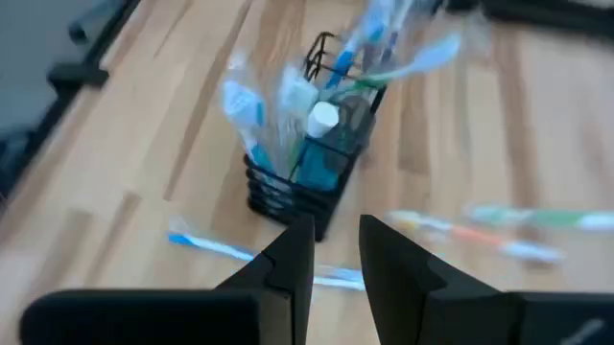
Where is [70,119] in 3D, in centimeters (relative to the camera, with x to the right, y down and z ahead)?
(-25.2, -5.8, 33.0)

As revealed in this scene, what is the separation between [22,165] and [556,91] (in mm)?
632

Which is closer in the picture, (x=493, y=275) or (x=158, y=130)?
(x=493, y=275)

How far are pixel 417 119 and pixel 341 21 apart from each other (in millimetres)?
180

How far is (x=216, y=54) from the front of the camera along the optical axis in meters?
0.39

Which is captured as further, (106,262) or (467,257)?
(467,257)

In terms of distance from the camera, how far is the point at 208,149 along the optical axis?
33.0 centimetres

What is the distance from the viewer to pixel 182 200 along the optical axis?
30.4 cm

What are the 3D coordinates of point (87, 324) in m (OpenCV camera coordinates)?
(-0.026, 0.018, 0.036)

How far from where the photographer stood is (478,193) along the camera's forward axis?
13.30 inches

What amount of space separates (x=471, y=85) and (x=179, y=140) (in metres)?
0.37

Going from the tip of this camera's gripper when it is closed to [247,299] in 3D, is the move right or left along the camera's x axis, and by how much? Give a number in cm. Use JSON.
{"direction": "left", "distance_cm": 1.7}

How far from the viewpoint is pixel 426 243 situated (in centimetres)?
30.8

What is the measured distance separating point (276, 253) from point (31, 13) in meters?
2.01

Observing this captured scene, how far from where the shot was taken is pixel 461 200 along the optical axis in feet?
1.09

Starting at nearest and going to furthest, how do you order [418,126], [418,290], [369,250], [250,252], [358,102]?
[418,290], [369,250], [358,102], [250,252], [418,126]

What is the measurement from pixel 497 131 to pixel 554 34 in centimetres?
22.9

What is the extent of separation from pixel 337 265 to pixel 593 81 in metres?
0.45

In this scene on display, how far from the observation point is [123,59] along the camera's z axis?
1.212 ft

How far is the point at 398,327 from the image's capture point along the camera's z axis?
0.07 meters

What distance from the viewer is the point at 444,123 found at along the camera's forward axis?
0.37 meters

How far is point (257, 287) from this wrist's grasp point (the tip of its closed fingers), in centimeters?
5.5

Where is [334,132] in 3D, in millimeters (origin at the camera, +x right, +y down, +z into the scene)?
(22, -33, 251)

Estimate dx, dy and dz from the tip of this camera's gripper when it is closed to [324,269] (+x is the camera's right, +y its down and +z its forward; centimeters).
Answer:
(0.6, 7.0, 17.9)

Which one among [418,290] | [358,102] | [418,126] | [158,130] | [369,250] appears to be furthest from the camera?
[418,126]

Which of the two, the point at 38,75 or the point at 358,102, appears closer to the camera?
the point at 358,102

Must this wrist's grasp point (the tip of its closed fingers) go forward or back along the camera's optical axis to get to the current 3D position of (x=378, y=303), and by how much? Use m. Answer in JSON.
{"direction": "back", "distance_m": 0.025}
